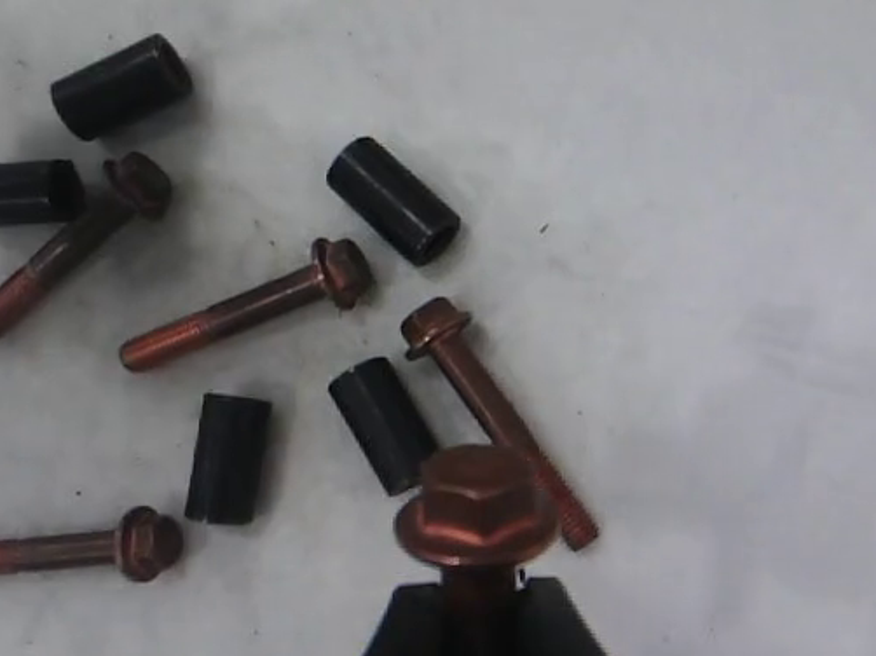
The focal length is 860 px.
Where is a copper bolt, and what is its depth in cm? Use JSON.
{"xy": [337, 271], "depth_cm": 21.7}
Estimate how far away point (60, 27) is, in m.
0.246
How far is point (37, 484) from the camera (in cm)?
24.3
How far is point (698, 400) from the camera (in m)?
0.214
